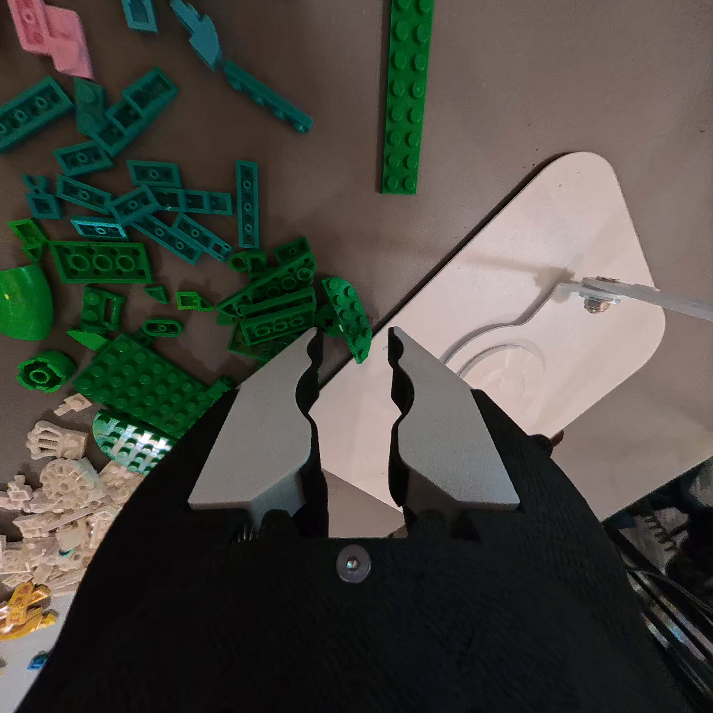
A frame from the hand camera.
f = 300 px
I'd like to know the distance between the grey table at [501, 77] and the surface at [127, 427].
roughly 23.4 centimeters
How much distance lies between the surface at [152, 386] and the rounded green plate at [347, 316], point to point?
I get 10.0 centimeters.
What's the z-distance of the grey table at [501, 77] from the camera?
Roughly 12.5 centimeters from the viewpoint.
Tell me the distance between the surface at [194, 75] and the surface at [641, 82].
Roughly 19.2 centimeters in a straight line.
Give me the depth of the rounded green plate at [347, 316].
14.7 centimeters.
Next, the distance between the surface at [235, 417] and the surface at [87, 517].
That's roughly 16.5 centimeters.
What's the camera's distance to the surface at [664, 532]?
Estimated at 111.7 centimeters.
